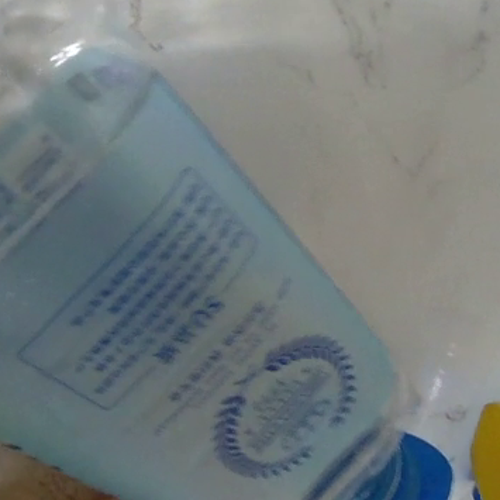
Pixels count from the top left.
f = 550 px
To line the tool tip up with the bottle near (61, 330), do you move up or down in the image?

up

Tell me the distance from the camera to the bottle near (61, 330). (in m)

0.07

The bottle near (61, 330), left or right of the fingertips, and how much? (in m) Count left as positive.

0.02

